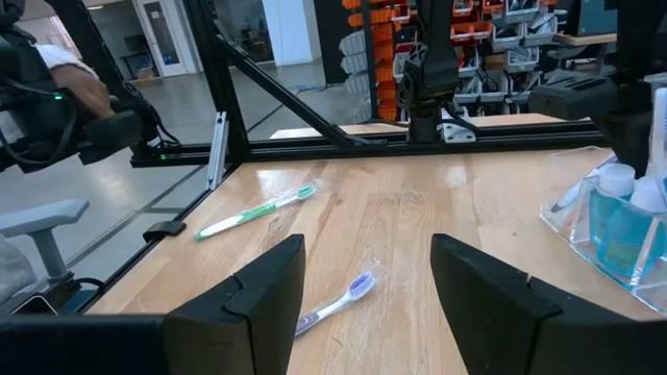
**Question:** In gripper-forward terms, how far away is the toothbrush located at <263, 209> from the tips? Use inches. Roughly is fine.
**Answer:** 14

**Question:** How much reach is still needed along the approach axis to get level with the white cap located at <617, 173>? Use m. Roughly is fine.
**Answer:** 0.17

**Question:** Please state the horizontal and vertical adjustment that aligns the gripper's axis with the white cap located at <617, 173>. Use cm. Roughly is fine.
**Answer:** right 22, down 3

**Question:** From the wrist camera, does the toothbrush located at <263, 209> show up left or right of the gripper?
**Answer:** left

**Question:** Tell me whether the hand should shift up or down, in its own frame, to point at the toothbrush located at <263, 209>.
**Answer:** down

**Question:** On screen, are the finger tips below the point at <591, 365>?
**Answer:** no

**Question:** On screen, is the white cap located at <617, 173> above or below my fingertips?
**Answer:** above

